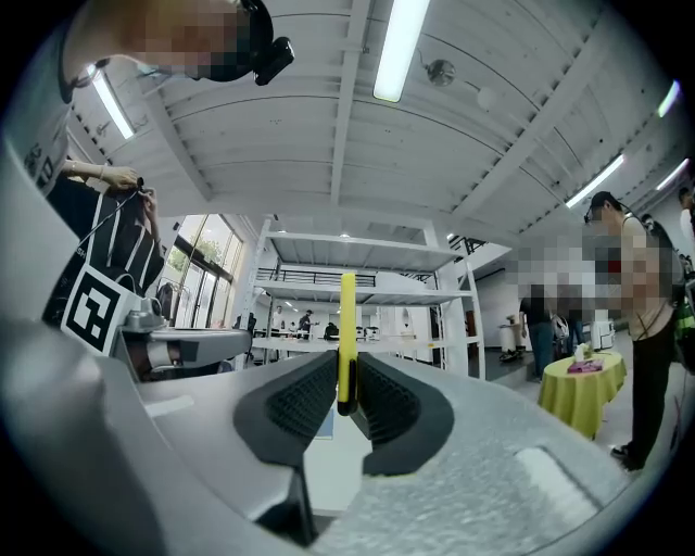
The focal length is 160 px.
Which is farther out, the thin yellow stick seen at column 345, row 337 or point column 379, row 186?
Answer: point column 379, row 186
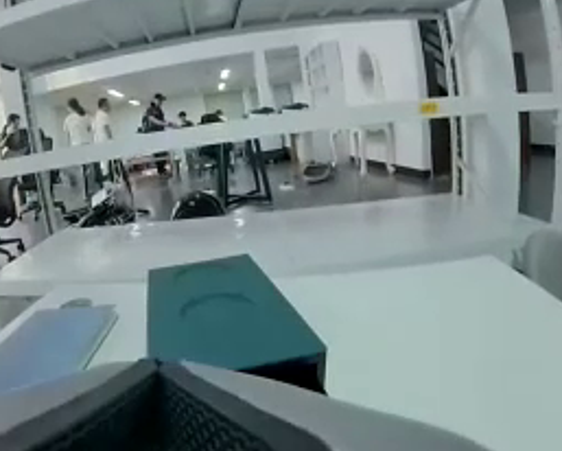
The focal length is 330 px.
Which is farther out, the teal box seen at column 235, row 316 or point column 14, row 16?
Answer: point column 14, row 16
